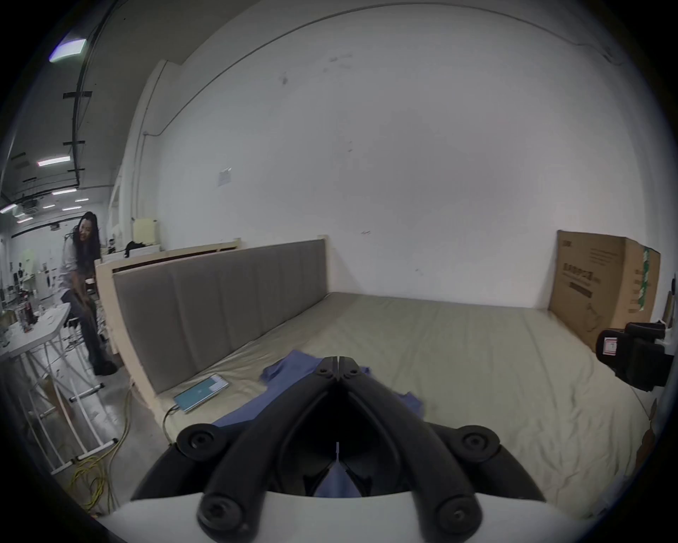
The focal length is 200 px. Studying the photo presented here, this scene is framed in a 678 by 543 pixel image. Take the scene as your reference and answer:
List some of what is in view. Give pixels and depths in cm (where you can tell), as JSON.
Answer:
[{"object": "white wall", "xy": [403, 147], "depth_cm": 100.9}, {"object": "white table", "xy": [36, 331]}, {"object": "person", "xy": [82, 289]}]

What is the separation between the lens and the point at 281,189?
138.2 cm

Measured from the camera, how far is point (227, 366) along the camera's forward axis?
54.0 centimetres

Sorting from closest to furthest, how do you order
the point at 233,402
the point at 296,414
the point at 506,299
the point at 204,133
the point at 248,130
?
the point at 296,414 → the point at 233,402 → the point at 506,299 → the point at 248,130 → the point at 204,133

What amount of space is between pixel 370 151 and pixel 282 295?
987mm

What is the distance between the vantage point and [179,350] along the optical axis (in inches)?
17.12

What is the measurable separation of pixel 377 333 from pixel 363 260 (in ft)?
1.89

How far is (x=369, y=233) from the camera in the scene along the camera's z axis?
3.950 ft

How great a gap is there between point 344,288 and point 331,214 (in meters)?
0.50

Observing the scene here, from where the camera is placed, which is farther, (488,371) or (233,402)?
(488,371)

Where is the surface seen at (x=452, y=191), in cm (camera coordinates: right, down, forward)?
(63.9, -45.8, 96.0)

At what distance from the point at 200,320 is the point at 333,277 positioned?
941mm

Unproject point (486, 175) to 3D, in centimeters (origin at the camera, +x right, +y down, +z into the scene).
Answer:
(83.5, -55.2, 85.5)

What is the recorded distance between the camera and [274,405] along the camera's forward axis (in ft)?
0.21

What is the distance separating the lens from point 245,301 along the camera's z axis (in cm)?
68.5

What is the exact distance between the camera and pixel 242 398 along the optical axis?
1.361ft

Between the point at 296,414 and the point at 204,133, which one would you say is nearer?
the point at 296,414

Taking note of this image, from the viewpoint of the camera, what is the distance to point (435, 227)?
41.18 inches
